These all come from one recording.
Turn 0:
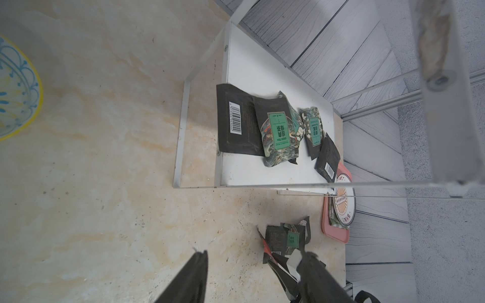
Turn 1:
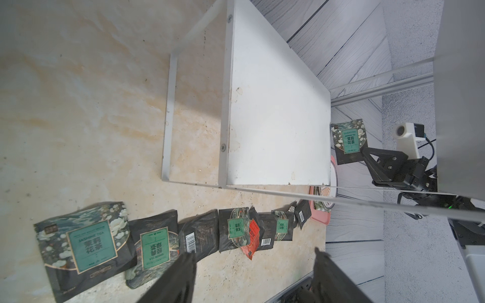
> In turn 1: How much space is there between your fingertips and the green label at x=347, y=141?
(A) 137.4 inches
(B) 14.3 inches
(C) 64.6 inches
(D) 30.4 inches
B
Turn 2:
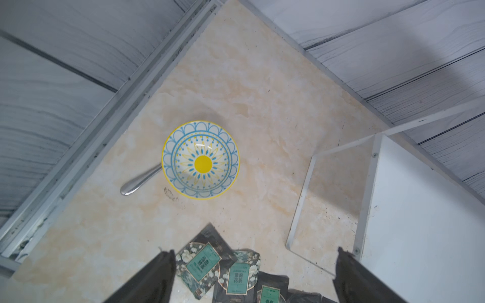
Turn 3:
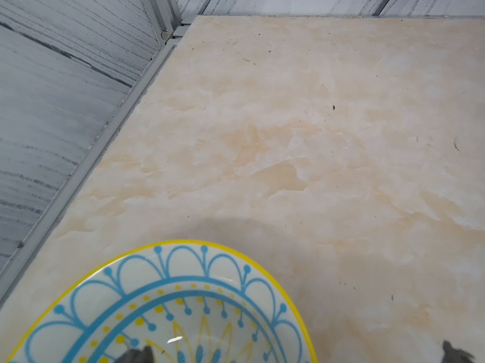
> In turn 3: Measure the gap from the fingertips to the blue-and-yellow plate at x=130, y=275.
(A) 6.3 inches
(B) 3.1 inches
B
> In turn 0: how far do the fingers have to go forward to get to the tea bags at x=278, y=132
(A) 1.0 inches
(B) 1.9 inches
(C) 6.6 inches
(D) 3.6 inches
C
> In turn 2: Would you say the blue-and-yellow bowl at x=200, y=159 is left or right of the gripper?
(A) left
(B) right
A
